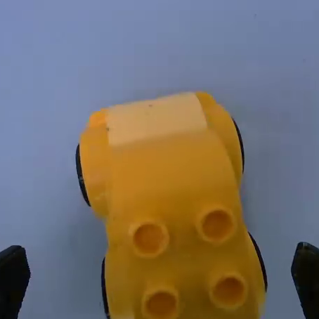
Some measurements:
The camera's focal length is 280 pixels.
Measured point to point, point (286, 37) and the blue tray at pixel (304, 58) are 1.3 centimetres apart.
The depth of the blue tray at pixel (304, 58) is 13.4 centimetres.
Point (310, 25) has a depth from the camera of 13.6 centimetres.
The depth of point (140, 70) exceeds that of point (228, 257) by 5.5 centimetres.
The distance between the lens and point (69, 300) is 12.6 centimetres.
The depth of point (289, 172) is 13.0 centimetres.
Along the camera's viewing axis, point (18, 55) is 13.1 centimetres out.
